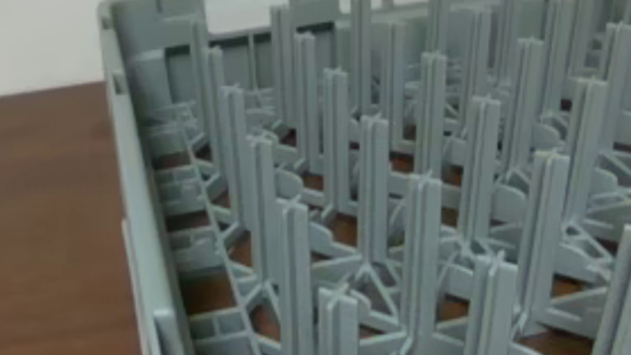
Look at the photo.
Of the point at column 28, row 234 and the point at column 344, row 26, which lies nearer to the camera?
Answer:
point at column 28, row 234
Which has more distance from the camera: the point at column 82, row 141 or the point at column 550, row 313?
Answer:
point at column 82, row 141
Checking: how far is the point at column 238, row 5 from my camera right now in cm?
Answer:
53.1
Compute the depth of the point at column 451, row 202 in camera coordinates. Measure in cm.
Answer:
40.7
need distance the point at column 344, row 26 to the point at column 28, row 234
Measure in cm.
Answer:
24.6
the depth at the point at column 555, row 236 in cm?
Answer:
32.2
